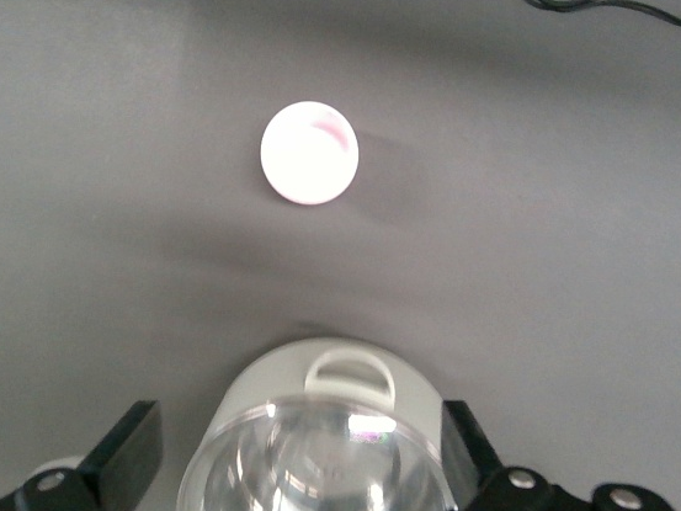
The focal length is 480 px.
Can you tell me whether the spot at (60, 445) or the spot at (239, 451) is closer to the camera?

the spot at (239, 451)

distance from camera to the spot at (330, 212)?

466 mm

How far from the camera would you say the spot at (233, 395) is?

438 mm

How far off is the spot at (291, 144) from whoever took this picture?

446 mm

